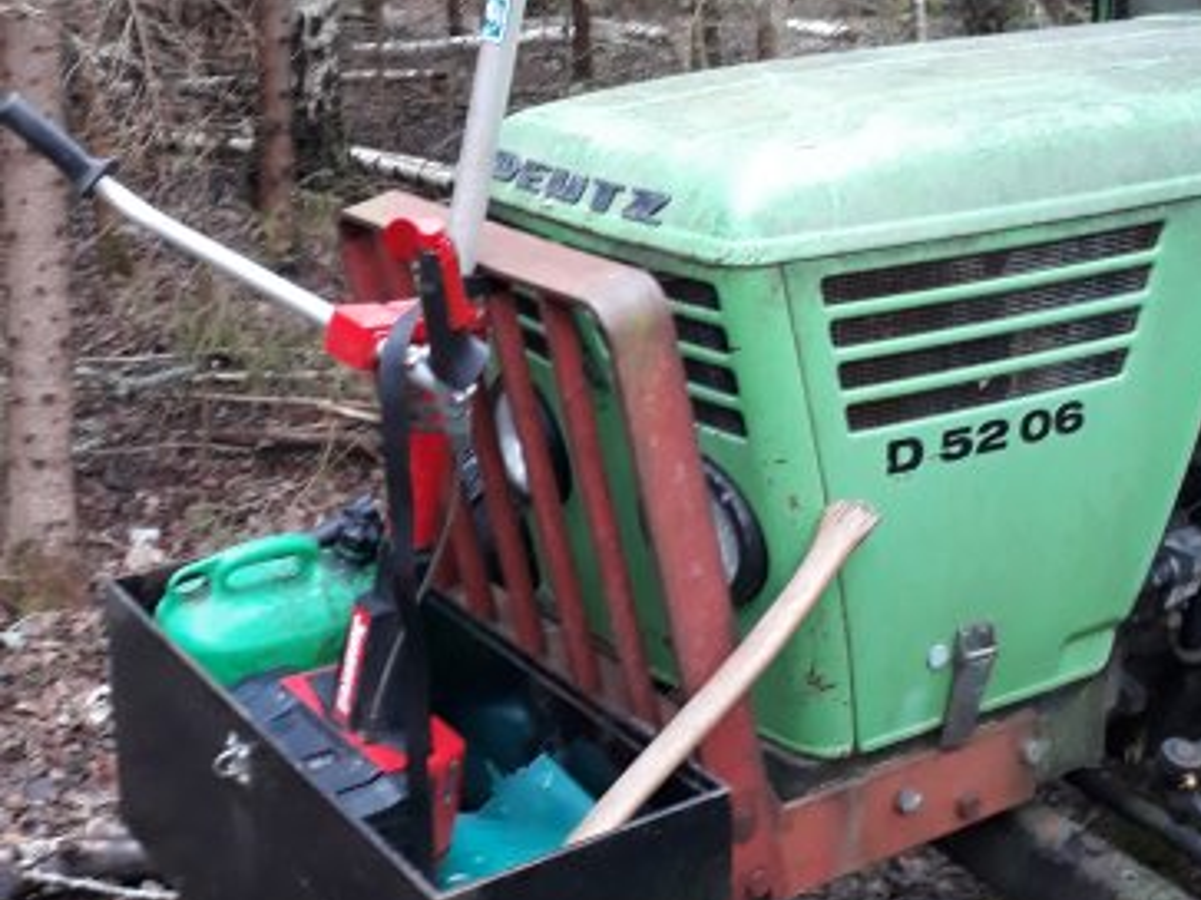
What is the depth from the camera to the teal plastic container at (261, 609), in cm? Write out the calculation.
Edge pixels: (157, 628), (370, 586)
True size across the view ≈ 32.7 cm
Size in the image = √((370 − 157)² + (628 − 586)²) = 217 px
Focal length ≈ 1800 px
Depth = focal length × true size ÷ size in the image = 1800 × 32.7 ÷ 217 = 271.2 cm
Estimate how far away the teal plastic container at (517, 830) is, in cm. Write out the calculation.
Edge pixels: (439, 878), (594, 802)
True size across the view ≈ 23.1 cm
Size in the image = √((594 − 439)² + (878 − 802)²) = 173 px
Depth = focal length × true size ÷ size in the image = 1800 × 23.1 ÷ 173 = 240.3 cm
